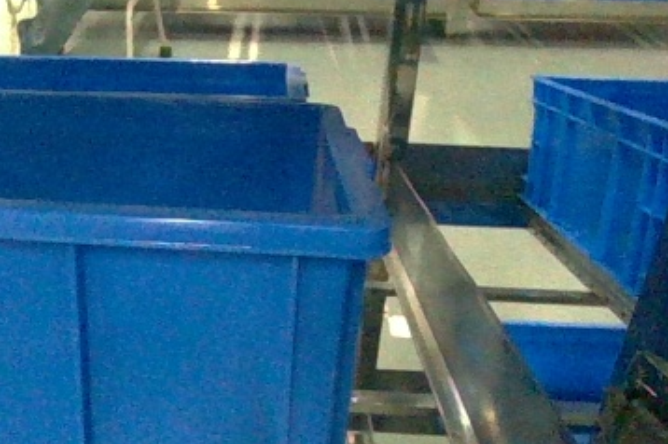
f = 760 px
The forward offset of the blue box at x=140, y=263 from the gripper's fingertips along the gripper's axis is 0.207 meters.
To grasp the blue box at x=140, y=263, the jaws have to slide left.
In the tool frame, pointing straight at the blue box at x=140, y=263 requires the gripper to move down.
